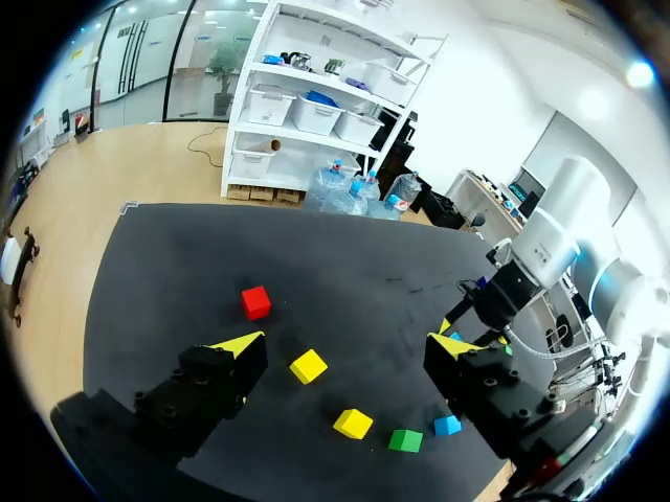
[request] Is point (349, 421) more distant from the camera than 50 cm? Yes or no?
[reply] no
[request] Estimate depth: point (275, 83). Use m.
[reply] 1.219
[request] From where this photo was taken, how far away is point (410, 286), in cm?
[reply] 43.5
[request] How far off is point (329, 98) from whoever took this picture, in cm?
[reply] 133.8
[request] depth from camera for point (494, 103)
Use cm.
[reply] 179.2
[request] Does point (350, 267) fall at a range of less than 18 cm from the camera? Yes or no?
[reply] no
